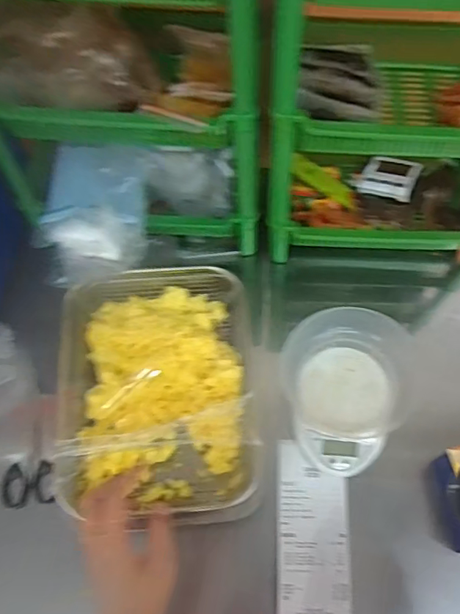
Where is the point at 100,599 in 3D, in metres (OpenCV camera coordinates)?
(-0.102, 0.232, 0.362)

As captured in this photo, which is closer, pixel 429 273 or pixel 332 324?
pixel 332 324

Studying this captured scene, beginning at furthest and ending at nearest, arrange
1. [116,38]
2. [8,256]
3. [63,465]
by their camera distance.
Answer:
[8,256] > [116,38] > [63,465]

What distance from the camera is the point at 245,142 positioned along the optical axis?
1.830 ft

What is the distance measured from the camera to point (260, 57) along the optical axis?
49.3 centimetres

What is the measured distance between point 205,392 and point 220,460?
0.263ft

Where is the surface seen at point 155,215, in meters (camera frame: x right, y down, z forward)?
(-0.091, -0.107, 0.683)

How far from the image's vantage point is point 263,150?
0.566 metres

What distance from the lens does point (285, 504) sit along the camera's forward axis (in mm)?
521

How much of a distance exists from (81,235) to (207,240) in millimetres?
186

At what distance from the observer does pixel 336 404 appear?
51.8 cm

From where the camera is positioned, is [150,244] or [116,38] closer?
[116,38]

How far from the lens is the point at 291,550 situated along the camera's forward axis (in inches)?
19.40

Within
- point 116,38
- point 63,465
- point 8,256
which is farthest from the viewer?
point 8,256

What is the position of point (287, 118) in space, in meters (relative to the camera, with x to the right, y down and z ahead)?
(0.061, -0.177, 0.526)

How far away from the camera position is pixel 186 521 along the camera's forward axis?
17.96 inches

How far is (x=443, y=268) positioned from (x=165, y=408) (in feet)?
1.451

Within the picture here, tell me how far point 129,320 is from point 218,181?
0.236 m

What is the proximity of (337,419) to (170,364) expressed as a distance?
20.7 cm

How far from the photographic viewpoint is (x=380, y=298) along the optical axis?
28.86 inches

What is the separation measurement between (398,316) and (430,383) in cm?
11.6

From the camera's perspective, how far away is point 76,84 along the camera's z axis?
536mm
